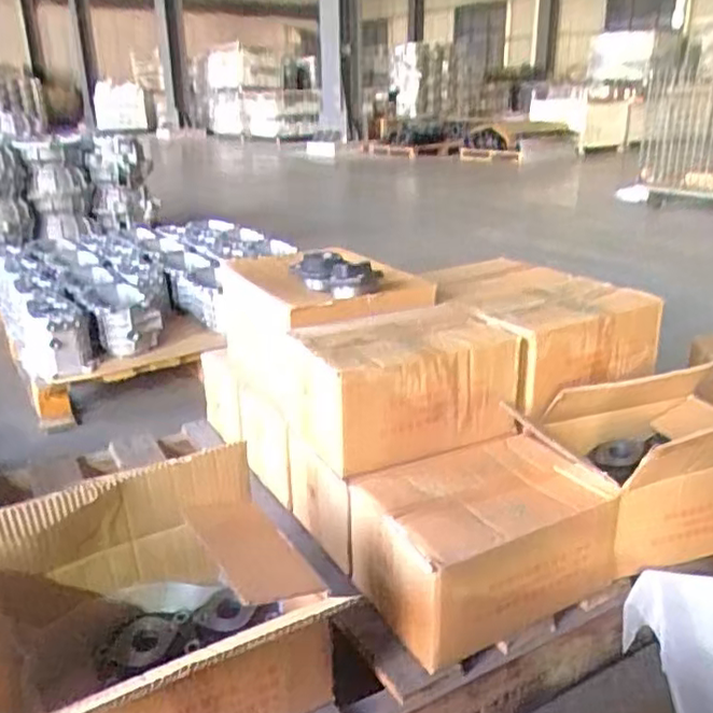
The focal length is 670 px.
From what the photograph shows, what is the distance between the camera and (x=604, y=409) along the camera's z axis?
1.15 m

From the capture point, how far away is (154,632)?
854mm

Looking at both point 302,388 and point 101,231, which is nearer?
point 302,388

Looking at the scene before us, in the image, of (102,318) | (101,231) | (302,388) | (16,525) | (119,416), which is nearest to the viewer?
(16,525)

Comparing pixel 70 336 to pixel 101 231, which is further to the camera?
pixel 101 231

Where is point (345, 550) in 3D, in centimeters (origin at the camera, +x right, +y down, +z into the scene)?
(-1.7, 29.8, 103.3)

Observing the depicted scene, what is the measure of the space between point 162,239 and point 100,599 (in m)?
1.77

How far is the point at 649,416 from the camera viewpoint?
118.4 centimetres

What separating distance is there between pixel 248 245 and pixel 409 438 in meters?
1.69

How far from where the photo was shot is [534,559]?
86.4 centimetres

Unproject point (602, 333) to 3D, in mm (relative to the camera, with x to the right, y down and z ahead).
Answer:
(406, -38, 1110)

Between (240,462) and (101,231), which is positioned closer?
(240,462)

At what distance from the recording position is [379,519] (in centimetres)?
88.1

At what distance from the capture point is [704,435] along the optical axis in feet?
2.96

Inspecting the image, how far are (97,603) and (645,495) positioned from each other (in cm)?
73.9

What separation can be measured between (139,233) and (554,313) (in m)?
1.75

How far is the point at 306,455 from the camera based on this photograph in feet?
3.47

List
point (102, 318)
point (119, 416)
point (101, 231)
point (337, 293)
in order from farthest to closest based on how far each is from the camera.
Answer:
point (101, 231) → point (102, 318) → point (119, 416) → point (337, 293)

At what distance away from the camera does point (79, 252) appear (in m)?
2.36

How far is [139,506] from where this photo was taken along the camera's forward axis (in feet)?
2.72

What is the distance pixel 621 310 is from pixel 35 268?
6.195 ft

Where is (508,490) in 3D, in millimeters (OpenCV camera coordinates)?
(216, 190, 954)

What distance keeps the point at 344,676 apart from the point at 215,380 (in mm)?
778
